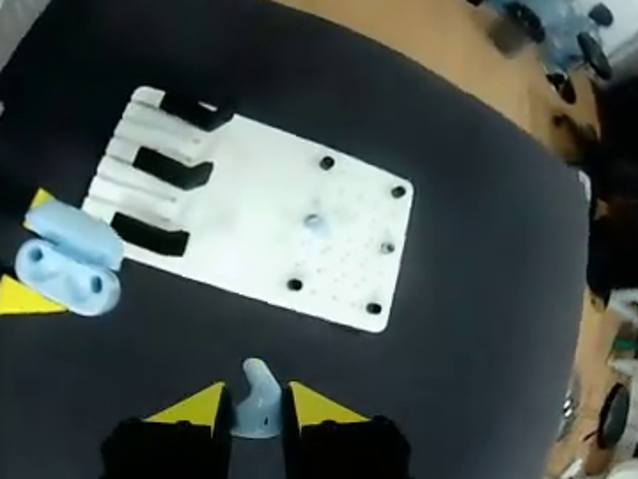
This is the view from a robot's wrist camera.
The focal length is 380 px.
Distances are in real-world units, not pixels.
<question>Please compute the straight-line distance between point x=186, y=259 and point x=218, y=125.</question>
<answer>123 mm.</answer>
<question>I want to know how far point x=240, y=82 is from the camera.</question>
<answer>353 mm.</answer>
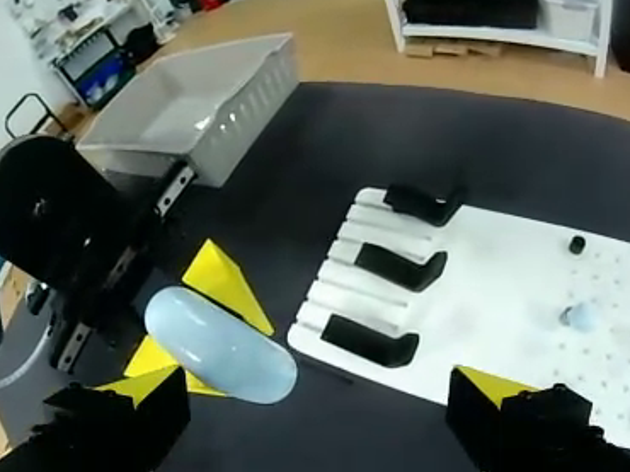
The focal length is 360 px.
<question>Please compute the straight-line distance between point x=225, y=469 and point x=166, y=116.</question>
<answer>571 mm.</answer>
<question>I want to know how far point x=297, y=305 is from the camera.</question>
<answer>293 mm.</answer>
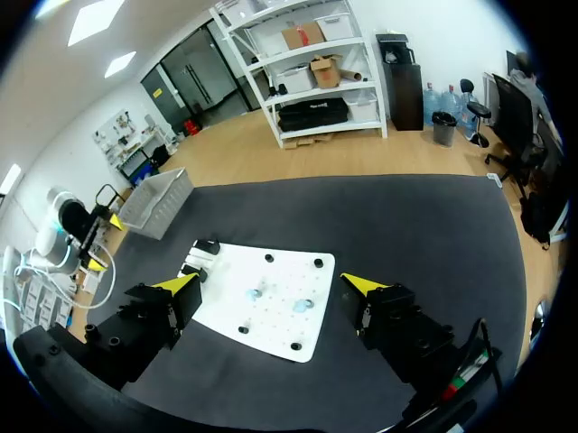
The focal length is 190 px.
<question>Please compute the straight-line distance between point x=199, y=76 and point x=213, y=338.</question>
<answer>4405 mm.</answer>
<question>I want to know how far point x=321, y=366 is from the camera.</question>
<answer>171 mm.</answer>
